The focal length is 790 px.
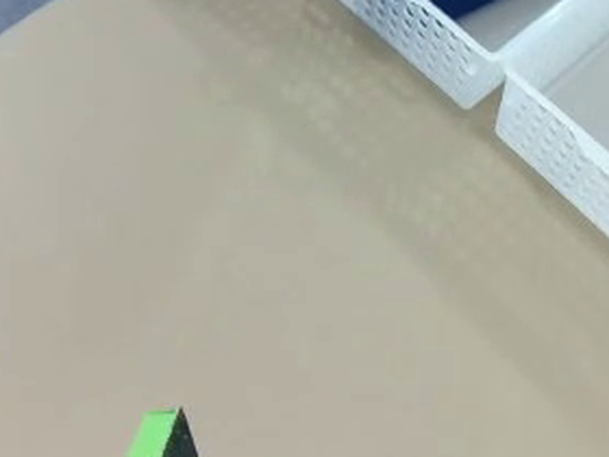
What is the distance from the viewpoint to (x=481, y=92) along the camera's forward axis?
0.485 meters

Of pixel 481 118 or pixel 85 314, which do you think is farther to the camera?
pixel 481 118

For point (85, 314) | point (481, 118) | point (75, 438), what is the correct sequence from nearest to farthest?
point (75, 438) → point (85, 314) → point (481, 118)

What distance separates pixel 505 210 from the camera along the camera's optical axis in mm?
478

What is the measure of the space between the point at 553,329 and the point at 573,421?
56 millimetres

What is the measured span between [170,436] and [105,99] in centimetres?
39.8

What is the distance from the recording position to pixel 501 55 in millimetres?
436

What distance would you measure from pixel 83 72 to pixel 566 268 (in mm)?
337

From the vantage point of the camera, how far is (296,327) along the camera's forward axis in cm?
44.4

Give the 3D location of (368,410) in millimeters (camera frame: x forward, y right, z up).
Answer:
(425, 34, -100)

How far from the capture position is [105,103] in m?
0.500

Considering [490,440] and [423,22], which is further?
[423,22]

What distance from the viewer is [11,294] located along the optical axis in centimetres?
44.5

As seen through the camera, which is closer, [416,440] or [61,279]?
[416,440]

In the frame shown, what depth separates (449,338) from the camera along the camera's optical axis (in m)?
0.444

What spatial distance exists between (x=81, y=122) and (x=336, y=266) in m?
0.188

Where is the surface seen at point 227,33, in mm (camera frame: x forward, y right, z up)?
(526, -54, 132)

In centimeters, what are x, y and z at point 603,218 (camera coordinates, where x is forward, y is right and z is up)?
(45.9, 18.3, 0.5)

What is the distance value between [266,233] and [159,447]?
336mm

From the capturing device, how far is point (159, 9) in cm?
53.3

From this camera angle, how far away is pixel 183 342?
1.437ft

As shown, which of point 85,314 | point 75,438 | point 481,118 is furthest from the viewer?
point 481,118

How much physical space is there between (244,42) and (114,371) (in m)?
0.235
